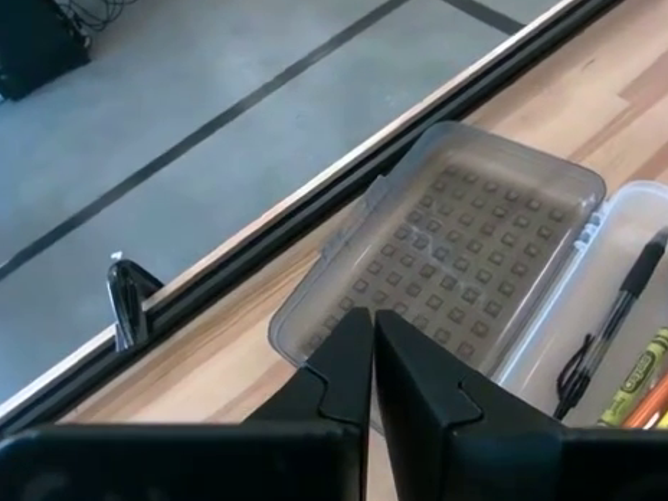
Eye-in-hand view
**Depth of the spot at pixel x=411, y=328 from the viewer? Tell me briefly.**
Somewhere near 0.3 ft.

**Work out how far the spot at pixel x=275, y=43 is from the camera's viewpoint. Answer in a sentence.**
Its depth is about 6.6 ft.

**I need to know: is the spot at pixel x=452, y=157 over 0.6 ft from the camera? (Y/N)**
Y

